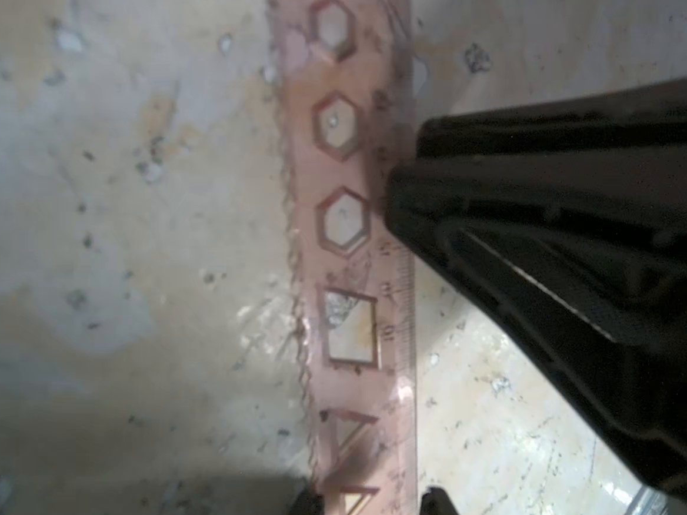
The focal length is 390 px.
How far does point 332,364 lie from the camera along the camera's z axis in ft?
0.293

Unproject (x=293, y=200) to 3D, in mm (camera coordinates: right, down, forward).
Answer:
(-9, -10, 80)

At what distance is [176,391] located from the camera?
7.5 cm

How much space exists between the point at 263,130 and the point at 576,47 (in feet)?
0.320

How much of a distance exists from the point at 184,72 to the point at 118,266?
31 mm

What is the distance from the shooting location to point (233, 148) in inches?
2.89

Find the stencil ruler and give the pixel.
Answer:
(350,296)

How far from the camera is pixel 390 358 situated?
0.316ft

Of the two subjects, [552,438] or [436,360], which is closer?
[436,360]

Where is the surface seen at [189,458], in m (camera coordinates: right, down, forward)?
(-0.029, 0.037, 0.078)

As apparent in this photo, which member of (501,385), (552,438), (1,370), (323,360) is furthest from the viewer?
(552,438)

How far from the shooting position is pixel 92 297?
0.067 meters

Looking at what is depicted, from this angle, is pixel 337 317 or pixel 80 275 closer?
pixel 80 275

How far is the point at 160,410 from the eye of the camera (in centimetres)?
7.4

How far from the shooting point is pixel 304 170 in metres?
0.080

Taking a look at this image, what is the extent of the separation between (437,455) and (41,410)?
0.313 ft

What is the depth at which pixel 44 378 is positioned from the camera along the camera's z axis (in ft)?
0.214

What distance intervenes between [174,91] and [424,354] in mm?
78
